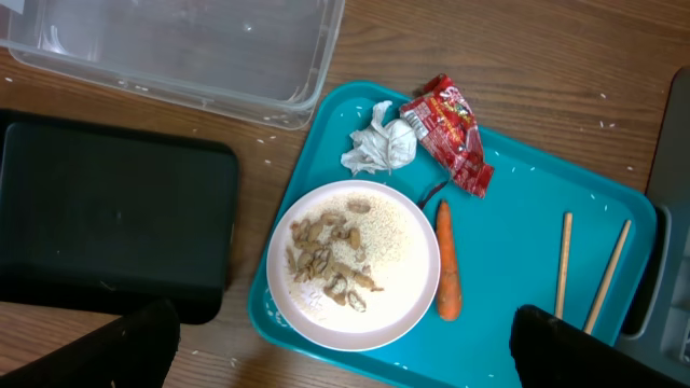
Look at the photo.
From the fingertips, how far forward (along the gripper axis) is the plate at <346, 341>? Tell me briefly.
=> Still 20.5 cm.
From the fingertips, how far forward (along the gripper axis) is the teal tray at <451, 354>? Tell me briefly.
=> Still 21.3 cm.
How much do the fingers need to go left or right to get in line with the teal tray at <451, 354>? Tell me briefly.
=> I'd say 12.3 cm right.
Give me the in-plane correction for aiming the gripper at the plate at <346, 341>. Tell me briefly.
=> The move is 0.1 cm right and 24.3 cm down.
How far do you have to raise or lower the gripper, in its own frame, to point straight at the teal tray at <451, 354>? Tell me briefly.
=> It's 27.4 cm down.
